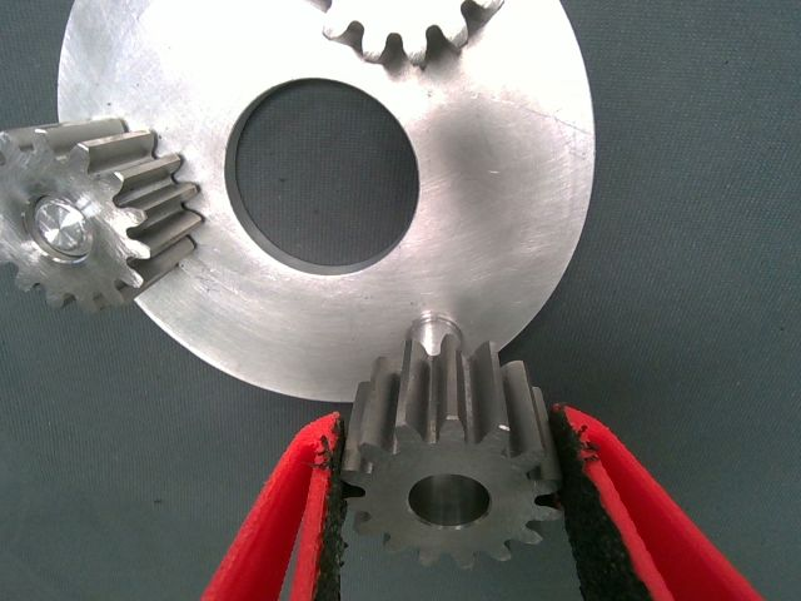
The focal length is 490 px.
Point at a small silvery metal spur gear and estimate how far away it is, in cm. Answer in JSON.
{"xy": [447, 466], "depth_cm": 8.3}
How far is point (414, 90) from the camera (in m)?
0.107
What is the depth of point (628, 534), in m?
0.064
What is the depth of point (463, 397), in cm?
8.6
